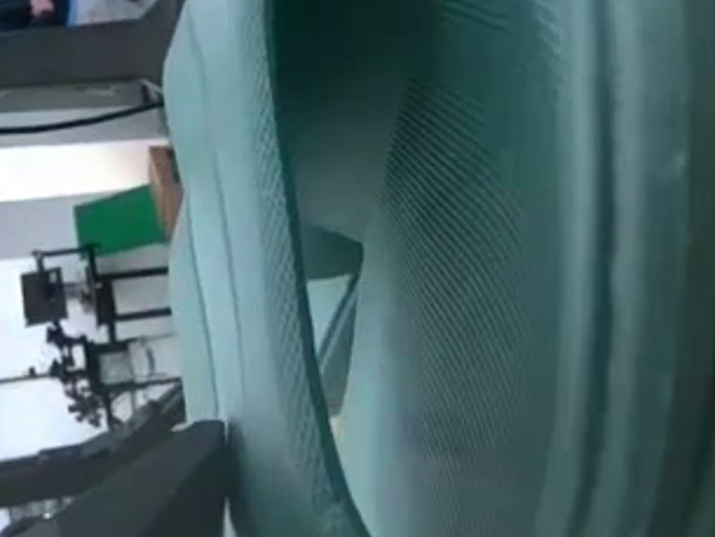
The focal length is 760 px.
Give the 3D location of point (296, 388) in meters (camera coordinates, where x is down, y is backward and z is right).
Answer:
(0.014, -0.090, -0.007)

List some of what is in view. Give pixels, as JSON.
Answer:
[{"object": "teal slide", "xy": [535, 284]}]

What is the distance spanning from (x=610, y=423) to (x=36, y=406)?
19.764 ft

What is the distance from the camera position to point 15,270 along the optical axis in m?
5.810

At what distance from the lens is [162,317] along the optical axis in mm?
5958

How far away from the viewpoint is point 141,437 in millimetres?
645

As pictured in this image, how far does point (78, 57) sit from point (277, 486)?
477mm

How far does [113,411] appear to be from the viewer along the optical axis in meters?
5.617

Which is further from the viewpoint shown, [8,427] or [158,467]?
[8,427]

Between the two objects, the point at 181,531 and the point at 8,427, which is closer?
the point at 181,531

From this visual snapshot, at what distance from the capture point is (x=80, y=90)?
51.2cm

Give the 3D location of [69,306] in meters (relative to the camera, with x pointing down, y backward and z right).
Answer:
(0.290, -5.805, -2.216)

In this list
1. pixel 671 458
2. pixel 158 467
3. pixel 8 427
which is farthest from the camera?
pixel 8 427

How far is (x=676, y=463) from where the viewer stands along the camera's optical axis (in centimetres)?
6.3

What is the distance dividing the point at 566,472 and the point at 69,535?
0.046m

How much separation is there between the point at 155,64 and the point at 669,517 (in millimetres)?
484

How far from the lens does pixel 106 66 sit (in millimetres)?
502

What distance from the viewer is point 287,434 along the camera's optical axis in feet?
0.297
